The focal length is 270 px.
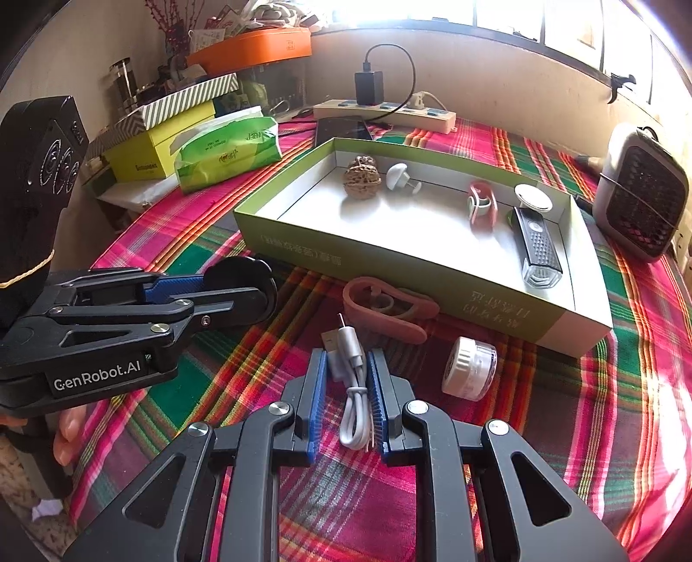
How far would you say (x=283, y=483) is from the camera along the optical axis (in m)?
0.092

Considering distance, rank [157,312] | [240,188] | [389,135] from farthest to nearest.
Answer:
1. [389,135]
2. [240,188]
3. [157,312]

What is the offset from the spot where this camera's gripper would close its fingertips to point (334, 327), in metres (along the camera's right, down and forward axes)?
(-0.006, -0.016, 0.013)

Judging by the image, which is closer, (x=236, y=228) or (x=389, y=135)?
(x=236, y=228)

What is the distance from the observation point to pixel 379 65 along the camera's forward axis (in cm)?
41.5

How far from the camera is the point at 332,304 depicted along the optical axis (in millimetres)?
152

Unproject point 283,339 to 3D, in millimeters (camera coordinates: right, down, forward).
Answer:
(-33, 27, 140)

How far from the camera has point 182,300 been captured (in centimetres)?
9.9

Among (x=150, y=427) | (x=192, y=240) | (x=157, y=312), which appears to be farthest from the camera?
(x=192, y=240)

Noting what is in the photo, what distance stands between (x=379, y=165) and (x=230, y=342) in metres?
0.204

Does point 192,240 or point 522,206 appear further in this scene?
point 192,240

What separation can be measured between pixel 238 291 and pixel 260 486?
0.313ft

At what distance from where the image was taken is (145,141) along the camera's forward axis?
0.918 feet

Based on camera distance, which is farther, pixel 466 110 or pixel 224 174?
pixel 466 110

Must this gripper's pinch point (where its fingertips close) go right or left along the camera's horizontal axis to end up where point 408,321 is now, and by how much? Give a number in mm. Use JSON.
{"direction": "right", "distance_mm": 30}

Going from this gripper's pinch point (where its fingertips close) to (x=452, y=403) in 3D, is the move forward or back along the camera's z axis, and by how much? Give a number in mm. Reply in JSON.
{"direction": "back", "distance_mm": 19}

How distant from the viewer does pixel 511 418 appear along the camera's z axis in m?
0.100

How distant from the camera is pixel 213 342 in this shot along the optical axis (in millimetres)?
141

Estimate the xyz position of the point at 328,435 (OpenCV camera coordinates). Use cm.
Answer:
(-0.7, 6.5, 10.6)

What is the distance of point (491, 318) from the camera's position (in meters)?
0.123

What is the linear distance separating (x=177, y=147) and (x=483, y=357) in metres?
0.353

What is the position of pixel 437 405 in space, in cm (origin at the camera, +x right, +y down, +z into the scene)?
(4.3, 5.4, 11.0)

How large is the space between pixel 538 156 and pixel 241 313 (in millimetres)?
464

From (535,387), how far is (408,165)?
0.683 feet

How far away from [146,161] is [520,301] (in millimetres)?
519

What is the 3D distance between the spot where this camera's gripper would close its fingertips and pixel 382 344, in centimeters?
2.1

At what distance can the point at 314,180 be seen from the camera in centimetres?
23.3
